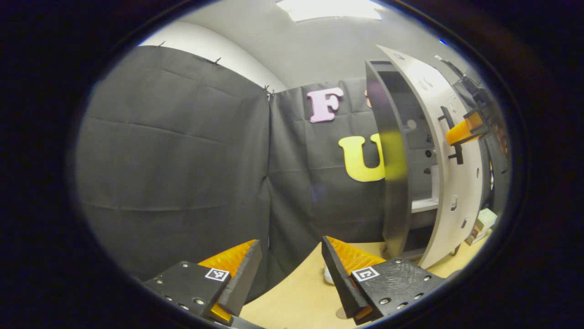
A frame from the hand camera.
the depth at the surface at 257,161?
I'd estimate 101.0 cm.

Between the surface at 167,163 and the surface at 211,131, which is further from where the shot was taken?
The surface at 211,131, I'd say.

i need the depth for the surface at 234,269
Its depth is about 8.0 cm.

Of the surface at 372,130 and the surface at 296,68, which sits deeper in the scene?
The surface at 296,68, I'd say.

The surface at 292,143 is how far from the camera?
It's 104.8 cm away.

